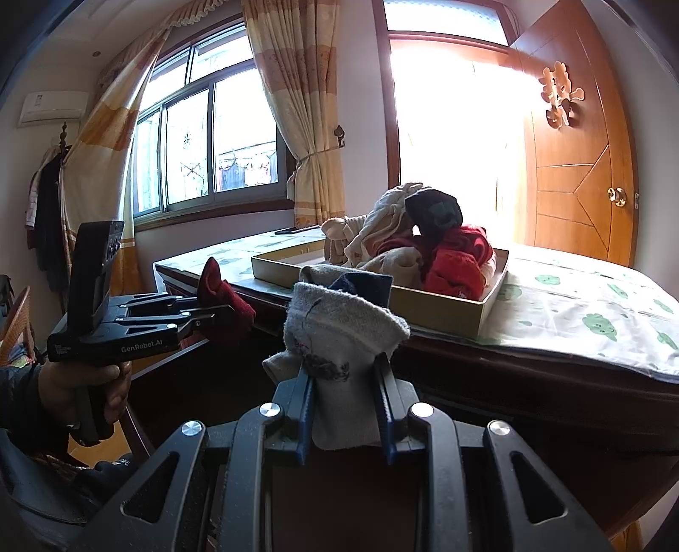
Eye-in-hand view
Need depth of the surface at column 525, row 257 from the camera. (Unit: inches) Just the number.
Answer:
16.4
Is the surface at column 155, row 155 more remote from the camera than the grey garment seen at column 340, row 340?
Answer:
yes
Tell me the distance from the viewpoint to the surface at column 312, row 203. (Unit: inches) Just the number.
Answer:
48.1
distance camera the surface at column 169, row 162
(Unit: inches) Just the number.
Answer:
58.7
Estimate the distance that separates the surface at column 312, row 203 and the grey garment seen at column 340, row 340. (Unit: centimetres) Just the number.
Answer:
122.1
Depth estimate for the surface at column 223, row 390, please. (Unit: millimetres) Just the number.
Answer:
330
